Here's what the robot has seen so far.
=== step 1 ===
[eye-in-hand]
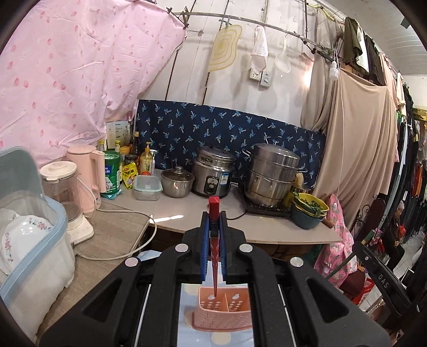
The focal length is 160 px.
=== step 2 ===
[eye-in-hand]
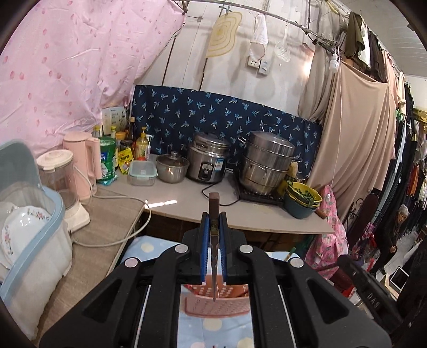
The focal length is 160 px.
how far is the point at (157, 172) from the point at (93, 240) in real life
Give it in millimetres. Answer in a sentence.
It comes to 538 mm.
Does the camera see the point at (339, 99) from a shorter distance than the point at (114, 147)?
no
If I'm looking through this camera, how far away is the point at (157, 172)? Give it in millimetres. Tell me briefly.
Roughly 861 mm.
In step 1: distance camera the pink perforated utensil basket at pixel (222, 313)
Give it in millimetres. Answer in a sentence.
It's 228 mm away.
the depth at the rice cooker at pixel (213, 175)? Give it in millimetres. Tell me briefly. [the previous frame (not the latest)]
Roughly 888 mm.
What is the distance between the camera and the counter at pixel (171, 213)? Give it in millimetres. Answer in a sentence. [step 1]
The camera is 717 mm from the counter at pixel (171, 213).
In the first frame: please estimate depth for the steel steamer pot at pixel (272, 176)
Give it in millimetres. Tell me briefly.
Around 806 mm.
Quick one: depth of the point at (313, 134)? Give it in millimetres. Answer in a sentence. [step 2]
It's 1086 mm away.
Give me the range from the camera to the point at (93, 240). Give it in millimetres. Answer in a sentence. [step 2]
It's roughly 367 mm from the lens.
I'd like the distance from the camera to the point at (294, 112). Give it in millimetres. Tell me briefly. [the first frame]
About 1173 mm.
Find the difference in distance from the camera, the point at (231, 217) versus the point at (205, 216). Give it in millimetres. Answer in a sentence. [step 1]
That's about 681 mm.
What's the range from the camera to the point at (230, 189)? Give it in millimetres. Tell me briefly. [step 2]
About 977 mm from the camera.
